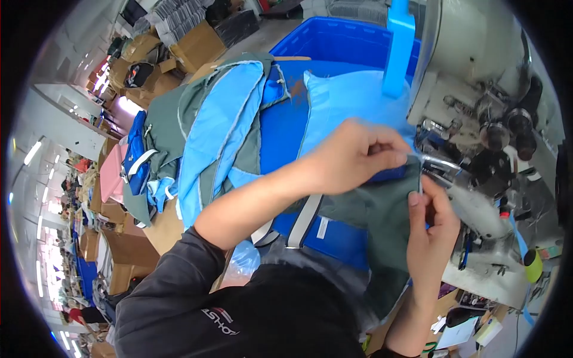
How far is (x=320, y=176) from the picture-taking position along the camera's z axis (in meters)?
0.177

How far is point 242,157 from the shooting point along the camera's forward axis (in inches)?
18.85

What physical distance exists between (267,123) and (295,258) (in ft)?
1.256

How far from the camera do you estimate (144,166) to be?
16.97 inches

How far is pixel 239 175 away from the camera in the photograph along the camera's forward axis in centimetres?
47.3

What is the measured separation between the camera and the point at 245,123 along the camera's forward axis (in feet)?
1.547

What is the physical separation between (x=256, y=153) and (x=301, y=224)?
23.0 cm

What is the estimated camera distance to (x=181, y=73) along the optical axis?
184.5 centimetres

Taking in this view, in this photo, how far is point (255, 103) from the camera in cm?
47.4

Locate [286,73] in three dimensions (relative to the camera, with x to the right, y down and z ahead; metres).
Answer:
(-0.019, -0.393, 0.553)

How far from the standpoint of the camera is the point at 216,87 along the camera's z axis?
1.483 ft

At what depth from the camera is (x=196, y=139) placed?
1.459 ft

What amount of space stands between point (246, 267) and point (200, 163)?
2.400ft

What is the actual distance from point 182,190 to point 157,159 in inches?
4.87

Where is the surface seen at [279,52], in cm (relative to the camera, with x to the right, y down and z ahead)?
(-7.3, -78.4, 86.3)

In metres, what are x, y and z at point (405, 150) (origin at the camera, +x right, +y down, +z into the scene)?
(0.128, -0.040, 0.176)

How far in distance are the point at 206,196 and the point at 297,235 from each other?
0.264m
